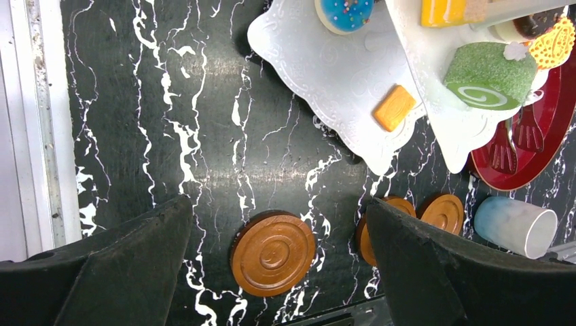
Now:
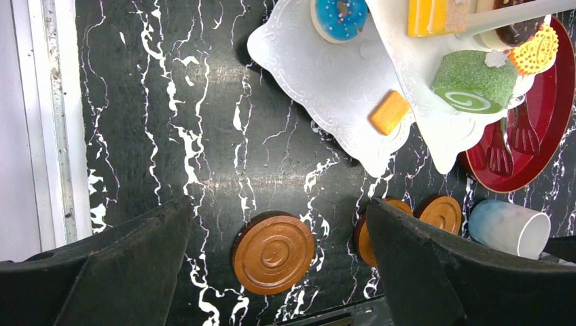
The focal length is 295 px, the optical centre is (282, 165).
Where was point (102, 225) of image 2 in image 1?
[92, 225]
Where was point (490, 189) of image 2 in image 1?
[493, 186]
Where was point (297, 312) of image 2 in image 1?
[296, 313]
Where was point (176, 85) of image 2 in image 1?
[171, 77]
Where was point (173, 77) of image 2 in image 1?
[168, 68]
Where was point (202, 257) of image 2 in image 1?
[198, 258]
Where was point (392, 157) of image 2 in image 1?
[396, 155]
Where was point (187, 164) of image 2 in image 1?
[183, 161]
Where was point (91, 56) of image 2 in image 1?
[78, 44]
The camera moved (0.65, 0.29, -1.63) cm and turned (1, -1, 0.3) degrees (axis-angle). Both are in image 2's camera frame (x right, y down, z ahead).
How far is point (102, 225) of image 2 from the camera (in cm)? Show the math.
Same point in image 1: (92, 225)
Lens distortion: small
Without the rotation = (92, 225) rotated by (-1, 1, -0.3) degrees = (99, 231)
Parallax in y = 231 − 225 = 6 px, too small to triangulate
Depth ≈ 29.8 cm
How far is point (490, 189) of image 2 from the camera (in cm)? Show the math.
Same point in image 1: (493, 186)
Lens distortion: small
Without the rotation = (493, 186) rotated by (-1, 1, -0.3) degrees = (501, 190)
Parallax in x = 501 − 490 = 11 px
Pixels from centre = 501 − 282 = 219 px
Depth = (focal length × move right − pixels from centre × move ahead) ÷ parallax = (295 × 0.65 − 219 × (-1.63)) ÷ 11 = (191.75 − (-356.97)) ÷ 11 = 548.72 ÷ 11 = 49.9 cm
